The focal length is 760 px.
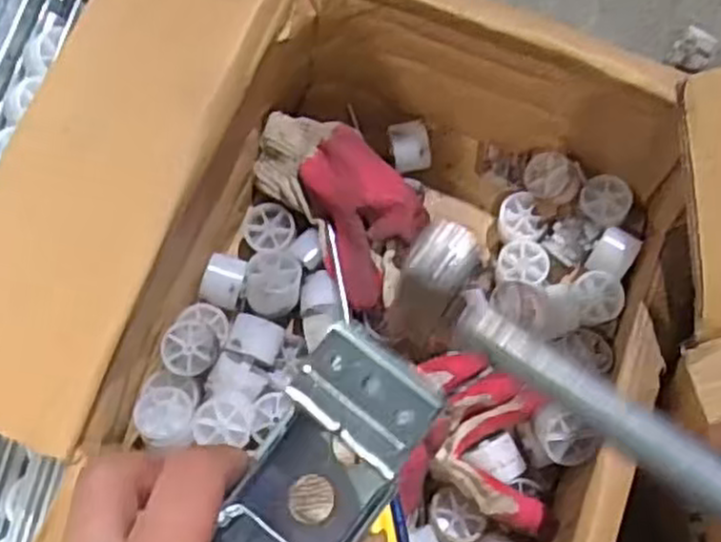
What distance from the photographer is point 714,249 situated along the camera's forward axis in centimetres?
38.5

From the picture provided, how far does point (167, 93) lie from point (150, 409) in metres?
0.188

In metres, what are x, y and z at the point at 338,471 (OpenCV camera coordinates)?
(-0.008, 0.071, 0.272)

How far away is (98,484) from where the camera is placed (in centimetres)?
24.0

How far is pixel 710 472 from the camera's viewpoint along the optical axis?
0.218 meters

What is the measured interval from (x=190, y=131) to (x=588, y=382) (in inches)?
11.07

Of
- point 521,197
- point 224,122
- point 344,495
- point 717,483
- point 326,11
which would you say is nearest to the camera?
point 717,483

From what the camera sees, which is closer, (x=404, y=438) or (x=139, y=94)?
(x=404, y=438)

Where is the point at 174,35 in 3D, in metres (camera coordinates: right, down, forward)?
(-0.111, -0.140, 0.454)

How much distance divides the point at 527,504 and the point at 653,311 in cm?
13.2

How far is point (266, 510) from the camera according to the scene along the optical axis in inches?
10.74

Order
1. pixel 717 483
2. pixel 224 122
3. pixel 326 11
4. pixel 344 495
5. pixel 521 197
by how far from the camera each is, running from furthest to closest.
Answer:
pixel 521 197, pixel 326 11, pixel 224 122, pixel 344 495, pixel 717 483

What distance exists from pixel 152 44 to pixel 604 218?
1.057 feet

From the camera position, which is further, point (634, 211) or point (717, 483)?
point (634, 211)

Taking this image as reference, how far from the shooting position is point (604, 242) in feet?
1.713

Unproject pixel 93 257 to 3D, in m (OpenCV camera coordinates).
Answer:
(-0.144, -0.007, 0.413)

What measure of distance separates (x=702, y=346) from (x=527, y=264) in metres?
0.150

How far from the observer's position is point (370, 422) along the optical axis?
238 millimetres

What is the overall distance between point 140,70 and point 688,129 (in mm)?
303

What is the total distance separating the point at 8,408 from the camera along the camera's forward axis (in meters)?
0.397

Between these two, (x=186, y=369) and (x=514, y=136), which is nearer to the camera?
(x=186, y=369)

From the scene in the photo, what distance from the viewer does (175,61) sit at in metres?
0.446

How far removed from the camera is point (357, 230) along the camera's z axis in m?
0.495
